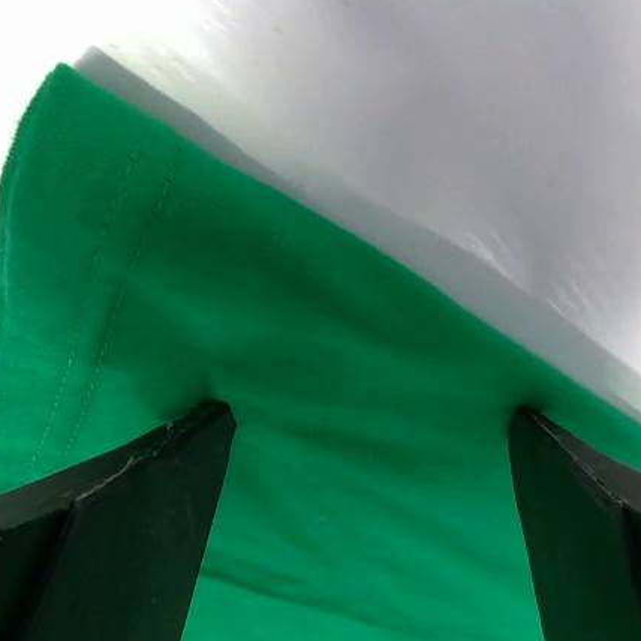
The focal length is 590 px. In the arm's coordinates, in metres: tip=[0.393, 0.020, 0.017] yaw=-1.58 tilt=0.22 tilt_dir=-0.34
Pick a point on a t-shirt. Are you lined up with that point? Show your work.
T-shirt: at (361, 477)
Where the gripper would land: (366, 414)
Error right in the image ~ -0.002 m
Error up in the image ~ -0.023 m
Image right, in the arm's axes = (cos(yaw), sin(yaw)) = (cos(-1.58), sin(-1.58)) = (-0.009, -1.000)
Image up, in the arm's axes = (-sin(yaw), cos(yaw)) = (1.000, -0.009)
Move = error right * image right + error up * image up = -0.002 * (-0.009, -1.000) + (-0.023) * (1.000, -0.009) = (-0.023, 0.002) m
Goal = tip + move = (0.393, 0.020) + (-0.023, 0.002) = (0.370, 0.022) m
Distance to move = sqrt((-0.023)**2 + 0.002**2) = 0.023 m
Lined up (within 0.02 m)? 0.023 >= 0.02, so no
